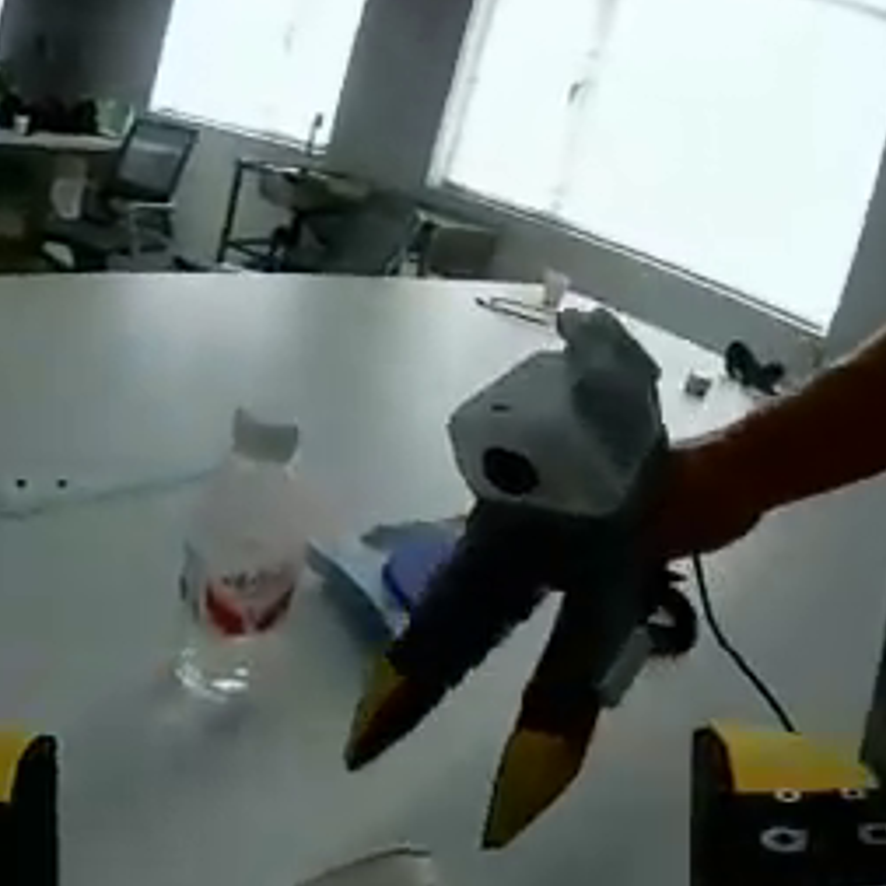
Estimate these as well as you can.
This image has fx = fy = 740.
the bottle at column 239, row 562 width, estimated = 2.2in.
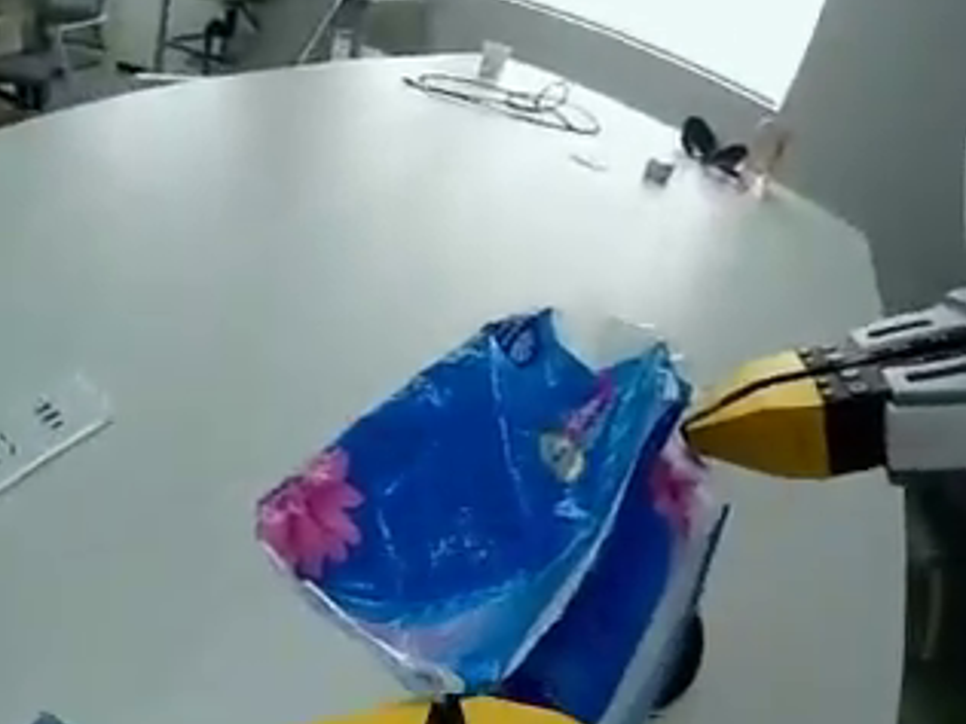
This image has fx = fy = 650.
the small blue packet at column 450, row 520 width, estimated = 2.7in.
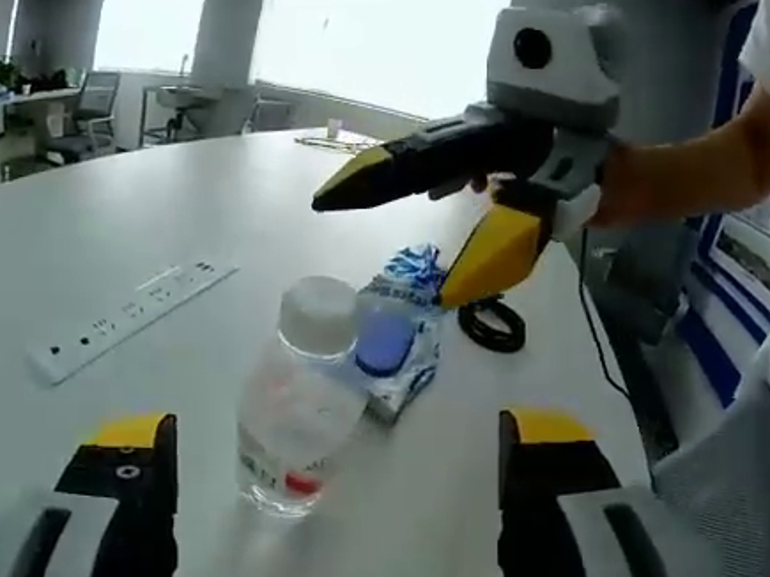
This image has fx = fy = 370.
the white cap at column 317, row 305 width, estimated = 1.1in.
